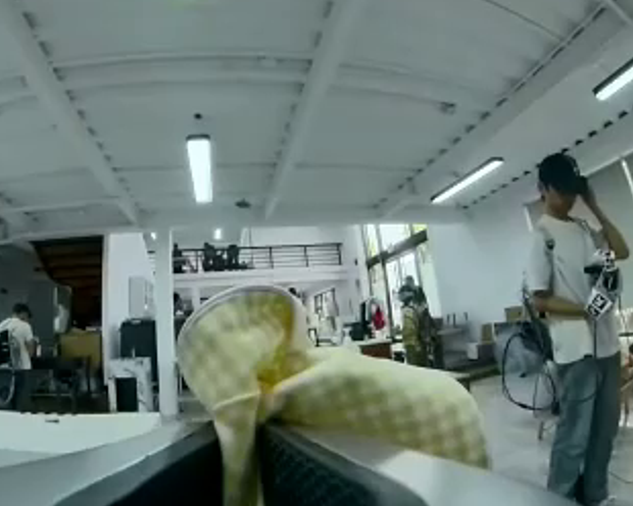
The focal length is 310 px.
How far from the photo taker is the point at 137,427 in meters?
1.39

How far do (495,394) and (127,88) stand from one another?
4.85 m

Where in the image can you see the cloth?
(301, 380)

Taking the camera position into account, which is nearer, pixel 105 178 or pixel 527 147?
pixel 105 178

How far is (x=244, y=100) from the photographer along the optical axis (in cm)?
237.3

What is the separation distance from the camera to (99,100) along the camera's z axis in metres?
1.92

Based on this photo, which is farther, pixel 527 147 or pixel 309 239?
pixel 309 239

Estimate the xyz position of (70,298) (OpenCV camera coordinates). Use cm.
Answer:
(-399.4, 72.7, 401.3)

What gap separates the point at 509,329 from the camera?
4.26 m

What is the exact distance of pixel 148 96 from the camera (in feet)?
6.76

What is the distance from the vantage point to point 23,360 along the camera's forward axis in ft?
7.92

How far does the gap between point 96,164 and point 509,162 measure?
4.88 meters

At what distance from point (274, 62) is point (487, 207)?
4.15m

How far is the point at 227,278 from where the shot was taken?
4737mm

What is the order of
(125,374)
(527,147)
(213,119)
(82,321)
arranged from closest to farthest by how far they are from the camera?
(213,119)
(125,374)
(527,147)
(82,321)

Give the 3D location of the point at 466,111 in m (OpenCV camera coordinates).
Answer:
(1.500, -1.375, 2.873)

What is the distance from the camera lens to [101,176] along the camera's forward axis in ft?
8.73

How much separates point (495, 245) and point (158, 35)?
5.01m
